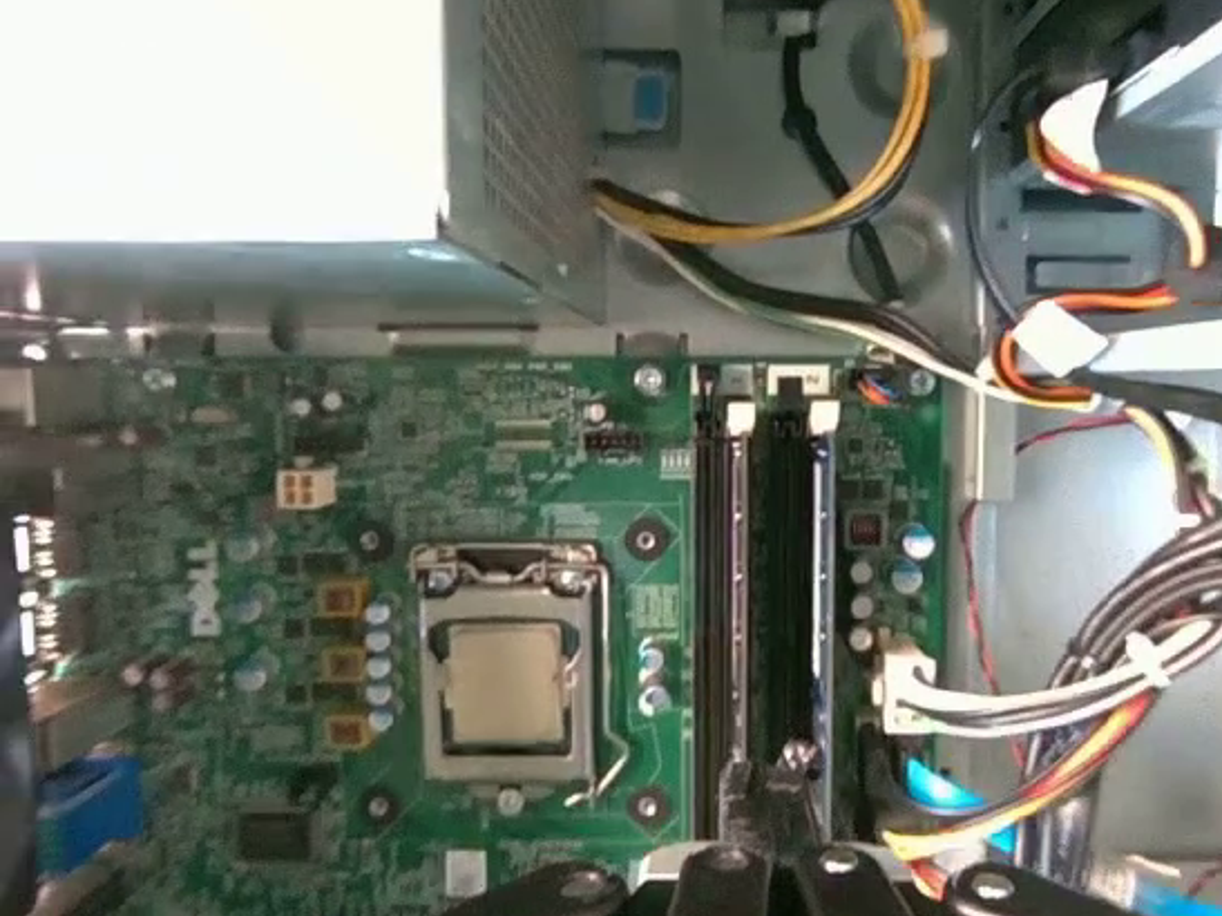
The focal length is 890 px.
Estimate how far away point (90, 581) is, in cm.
24.2
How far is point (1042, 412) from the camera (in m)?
0.252
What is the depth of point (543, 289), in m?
0.158
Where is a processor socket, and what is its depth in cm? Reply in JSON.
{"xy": [510, 675], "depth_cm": 23.9}
